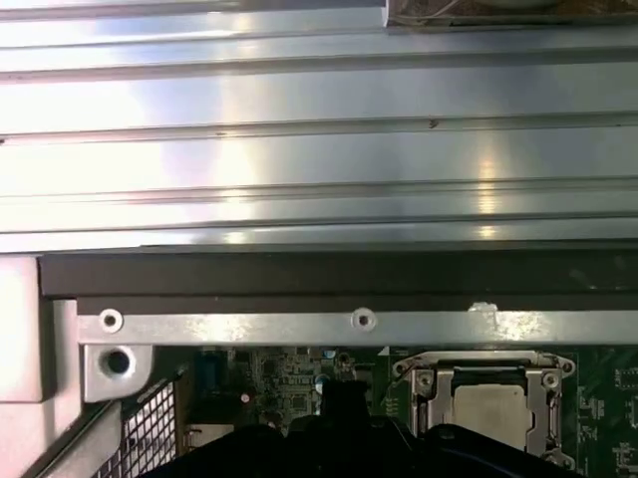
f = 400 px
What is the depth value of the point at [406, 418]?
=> 22.5 cm.
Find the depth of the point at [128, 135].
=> 25.2 cm.
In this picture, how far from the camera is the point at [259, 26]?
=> 24.6 cm.
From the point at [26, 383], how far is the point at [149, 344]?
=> 2.6 cm.
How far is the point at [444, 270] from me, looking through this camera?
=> 7.5 cm.
